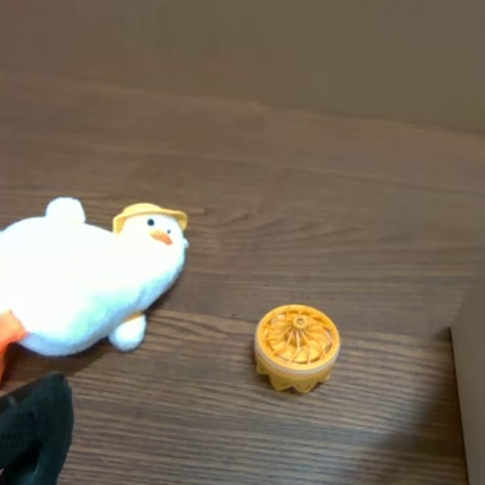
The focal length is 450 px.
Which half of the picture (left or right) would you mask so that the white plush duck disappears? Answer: left
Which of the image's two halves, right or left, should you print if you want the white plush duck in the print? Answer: left
